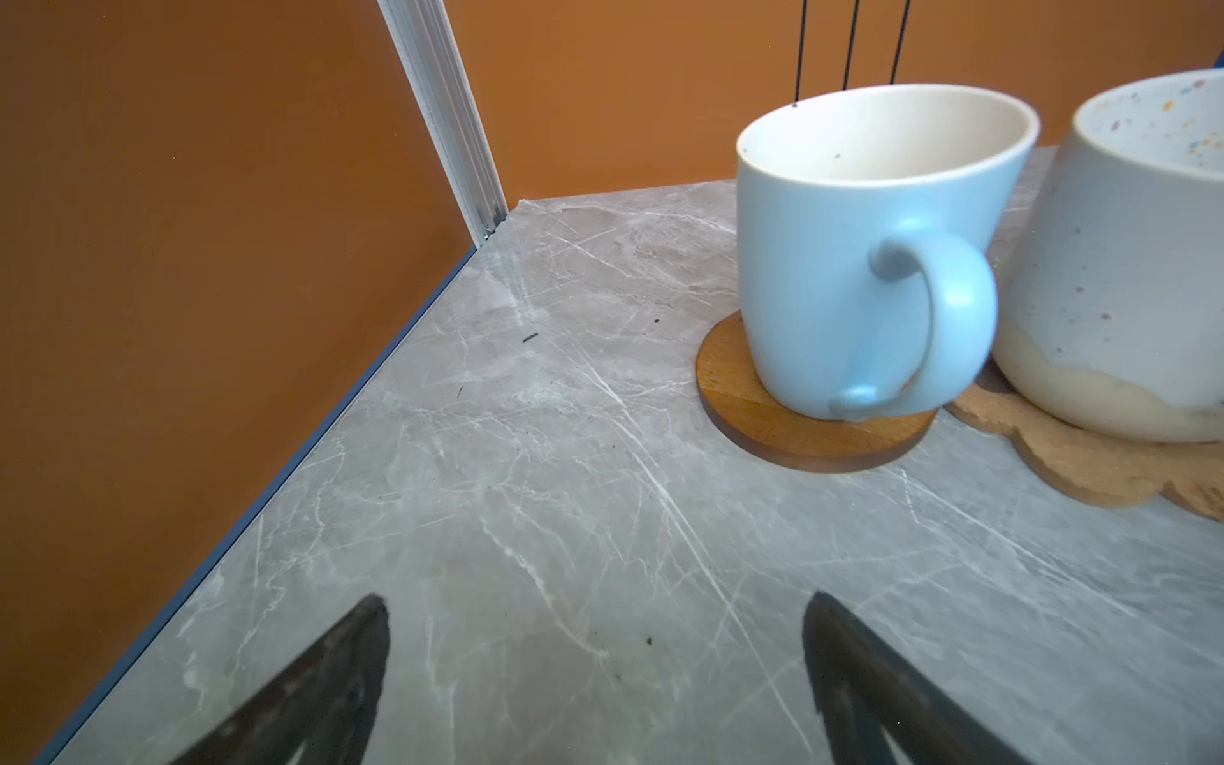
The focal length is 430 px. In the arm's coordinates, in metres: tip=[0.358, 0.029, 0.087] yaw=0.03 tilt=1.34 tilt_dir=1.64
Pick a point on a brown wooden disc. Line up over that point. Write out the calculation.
Brown wooden disc: at (795, 431)
Spot straight below the gripper: (632, 721)
Gap right in the picture ≈ 0.083 m
Gap up in the picture ≈ 0.092 m
Picture right, in the arm's axes = (cos(yaw), sin(yaw)) = (cos(0.03), sin(0.03)) = (1.000, 0.030)
Picture up, in the arm's axes = (-sin(yaw), cos(yaw)) = (-0.030, 1.000)
Move = gap right × picture right + gap up × picture up = 0.083 × (1.000, 0.030) + 0.092 × (-0.030, 1.000) = (0.080, 0.094) m
New position = tip + move = (0.358, 0.029) + (0.080, 0.094) = (0.438, 0.123) m
Length of the move = √(0.080² + 0.094²) = 0.123 m
Already lined up (within 0.02 m)? 0.123 ≥ 0.02, so no
